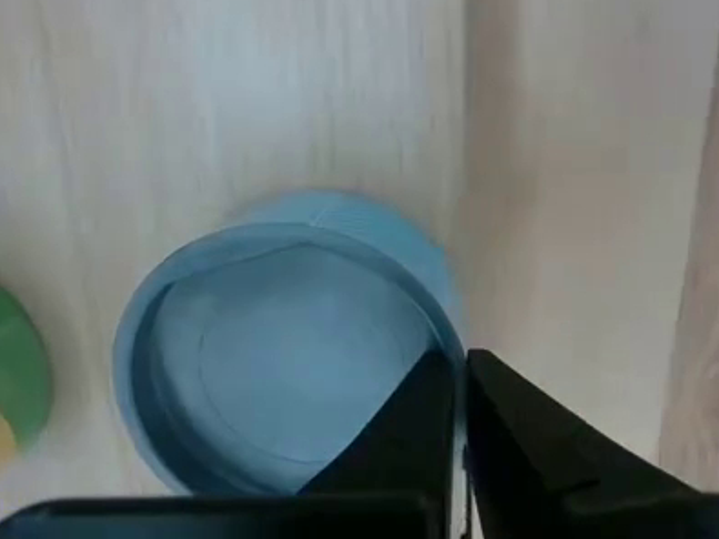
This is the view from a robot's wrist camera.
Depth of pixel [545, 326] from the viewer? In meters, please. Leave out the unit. 0.174
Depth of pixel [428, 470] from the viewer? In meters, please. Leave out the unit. 0.062
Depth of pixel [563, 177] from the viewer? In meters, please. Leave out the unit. 0.159
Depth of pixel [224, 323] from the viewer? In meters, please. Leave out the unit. 0.114
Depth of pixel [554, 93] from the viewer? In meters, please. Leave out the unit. 0.153
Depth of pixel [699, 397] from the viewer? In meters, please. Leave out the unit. 0.173
